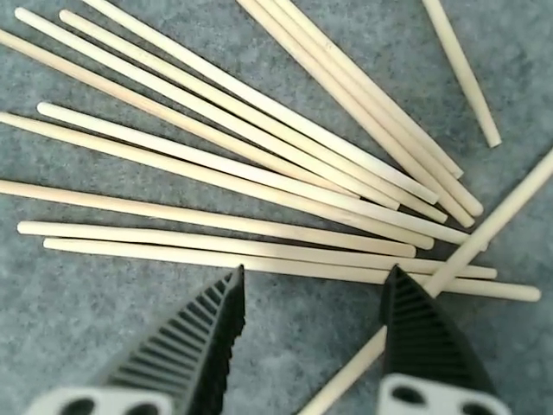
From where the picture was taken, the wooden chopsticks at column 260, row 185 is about 6.2 in away.
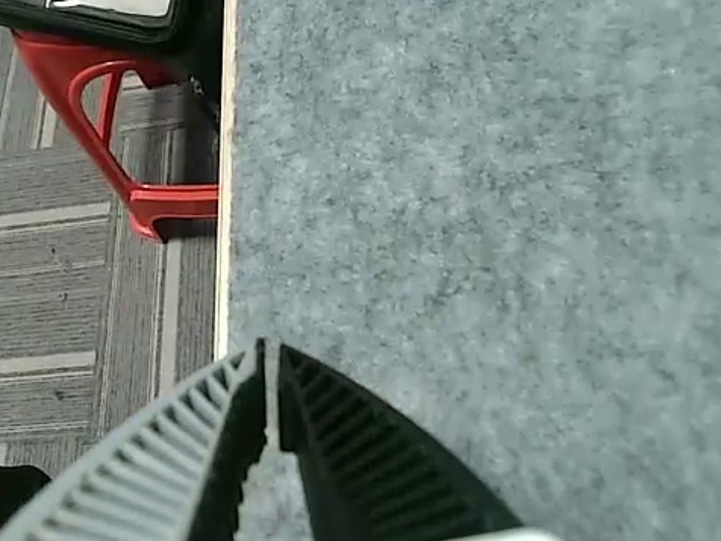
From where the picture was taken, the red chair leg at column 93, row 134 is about 43.0 in away.
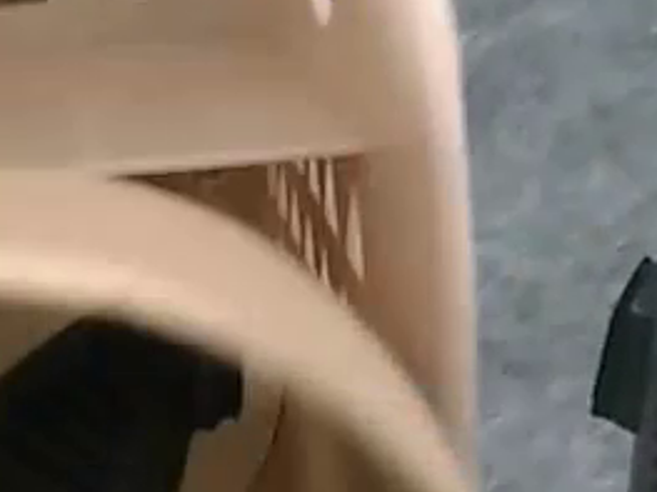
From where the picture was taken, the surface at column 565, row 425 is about 10.4 in away.
